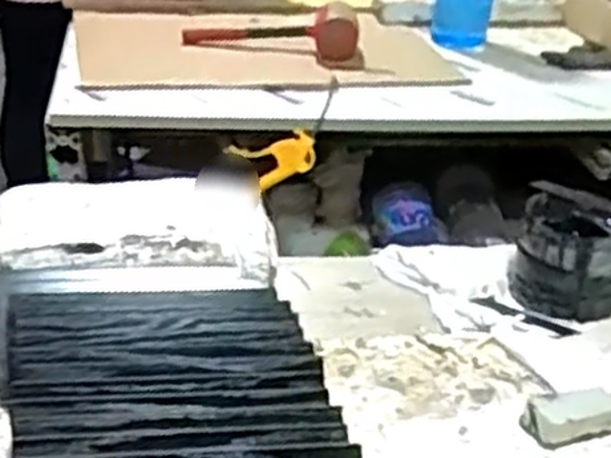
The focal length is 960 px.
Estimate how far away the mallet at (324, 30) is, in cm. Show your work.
Edge pixels: (183, 44), (355, 13)
True span ≈ 30.6 cm
Span in the image = √((355 - 183)² + (44 - 13)²) = 175 px
Distance = focal length × true span / span in the image = 960 × 30.6 / 175 = 167.9 cm
